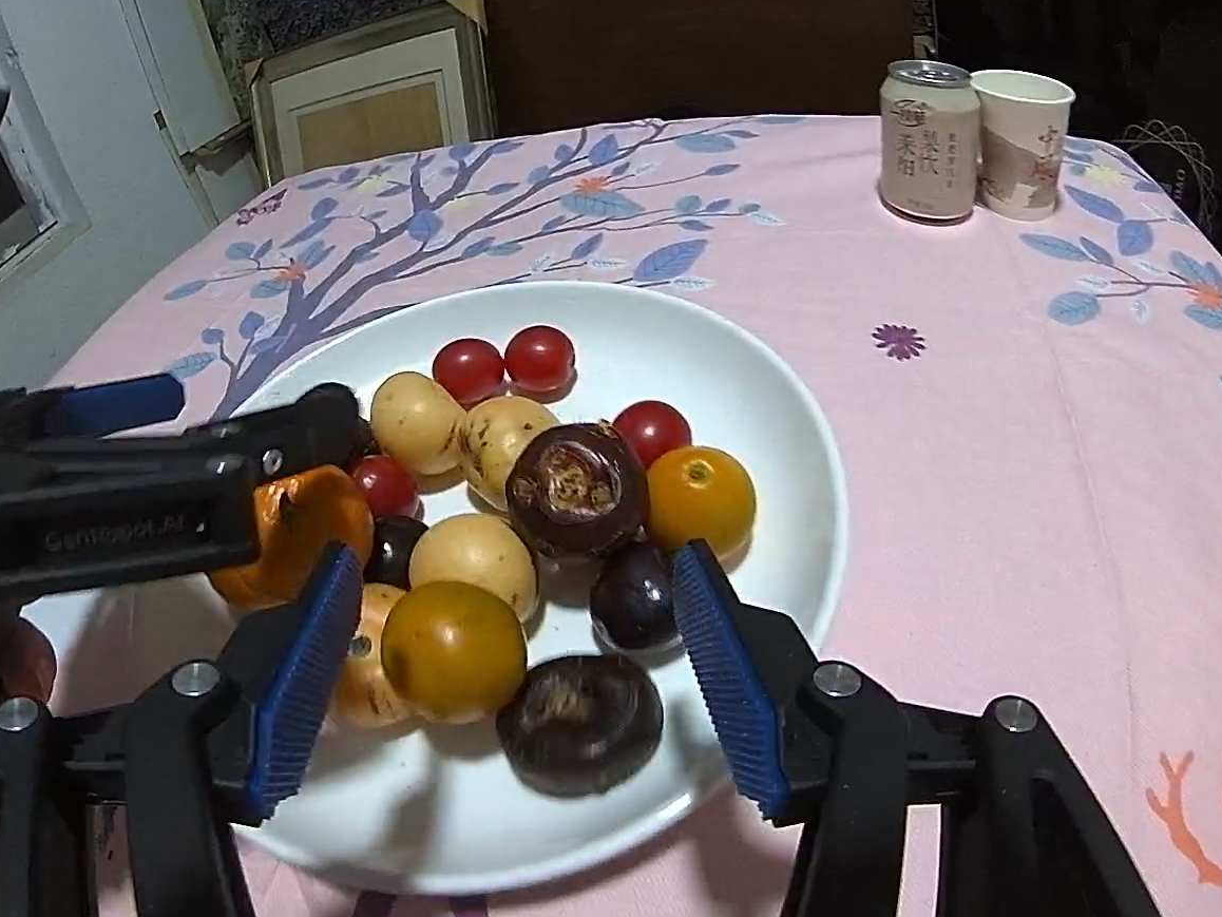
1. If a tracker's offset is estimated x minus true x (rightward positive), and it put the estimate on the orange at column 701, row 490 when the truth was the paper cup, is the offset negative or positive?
Negative.
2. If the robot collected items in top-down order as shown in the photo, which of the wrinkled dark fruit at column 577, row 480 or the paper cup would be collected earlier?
The paper cup.
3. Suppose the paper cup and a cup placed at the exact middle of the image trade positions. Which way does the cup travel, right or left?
Right.
